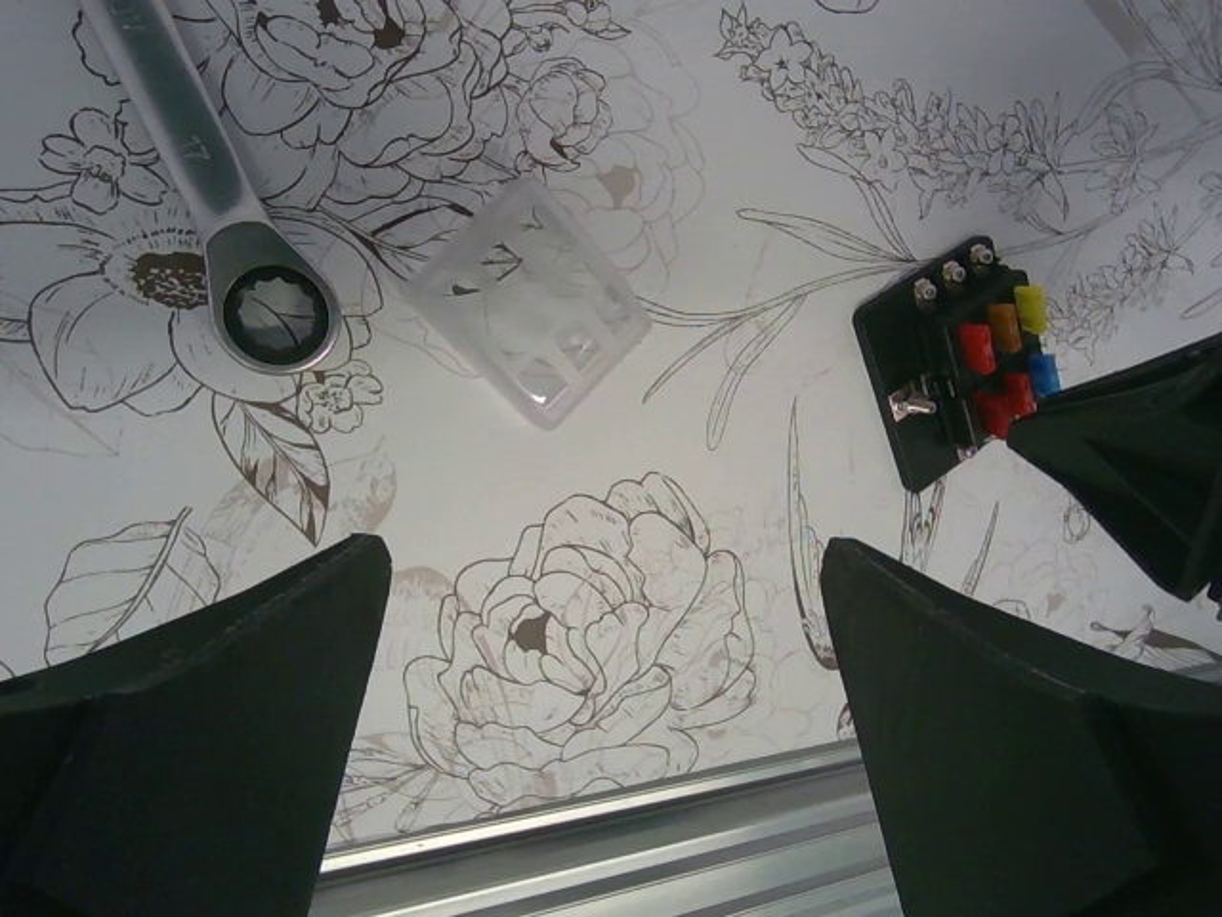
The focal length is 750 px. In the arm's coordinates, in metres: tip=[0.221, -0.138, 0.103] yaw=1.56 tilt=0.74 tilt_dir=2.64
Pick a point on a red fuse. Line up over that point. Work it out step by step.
Red fuse: pixel (974, 335)
Where the gripper would land: (469, 448)
Offset right in the picture ≈ 0.184 m
Offset up in the picture ≈ 0.031 m
Picture right, in the arm's axes = (cos(yaw), sin(yaw)) = (cos(1.56), sin(1.56)) = (0.011, 1.000)
Picture up, in the arm's axes = (-sin(yaw), cos(yaw)) = (-1.000, 0.011)
Move = offset right · picture right + offset up · picture up = 0.184 · (0.011, 1.000) + 0.031 · (-1.000, 0.011) = (-0.029, 0.184) m
Target = tip + move = (0.221, -0.138) + (-0.029, 0.184) = (0.192, 0.046) m
Distance to move = √((-0.029)² + 0.184²) = 0.186 m
Lined up before the move (within 0.02 m)? 0.186 ≥ 0.02, so no
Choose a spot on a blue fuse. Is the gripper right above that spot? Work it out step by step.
Blue fuse: pixel (1041, 363)
Where the gripper would land: (469, 448)
Offset right in the picture ≈ 0.222 m
Offset up in the picture ≈ 0.019 m
Picture right, in the arm's axes = (cos(yaw), sin(yaw)) = (cos(1.56), sin(1.56)) = (0.011, 1.000)
Picture up, in the arm's axes = (-sin(yaw), cos(yaw)) = (-1.000, 0.011)
Move = offset right · picture right + offset up · picture up = 0.222 · (0.011, 1.000) + 0.019 · (-1.000, 0.011) = (-0.017, 0.222) m
Target = tip + move = (0.221, -0.138) + (-0.017, 0.222) = (0.204, 0.084) m
Distance to move = √((-0.017)² + 0.222²) = 0.223 m
Lined up (within 0.02 m)? 0.223 ≥ 0.02, so no
